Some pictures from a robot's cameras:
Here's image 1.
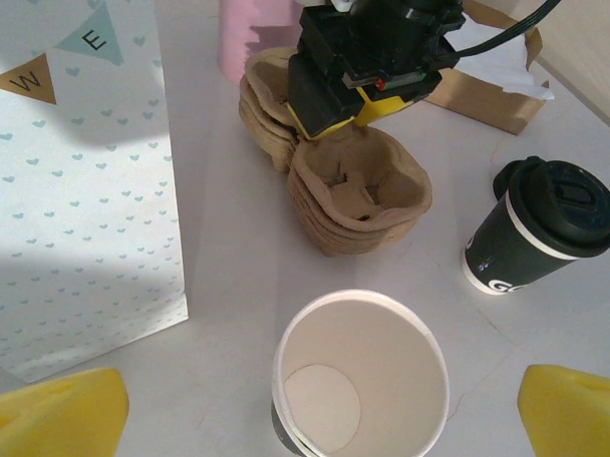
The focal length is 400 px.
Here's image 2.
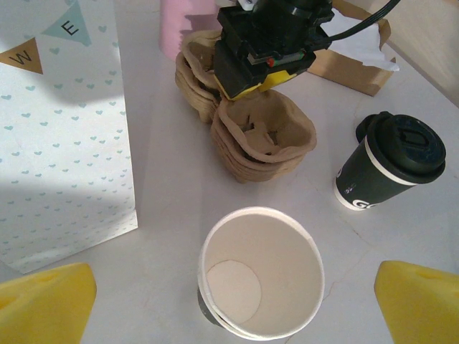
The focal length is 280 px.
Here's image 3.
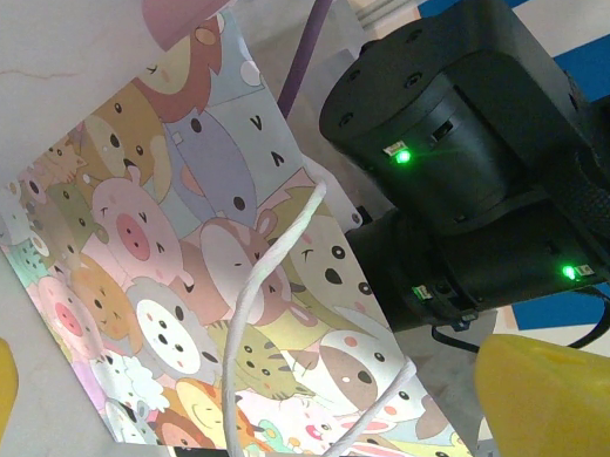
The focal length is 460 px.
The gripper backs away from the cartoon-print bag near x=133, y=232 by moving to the right.
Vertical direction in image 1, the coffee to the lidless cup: down.
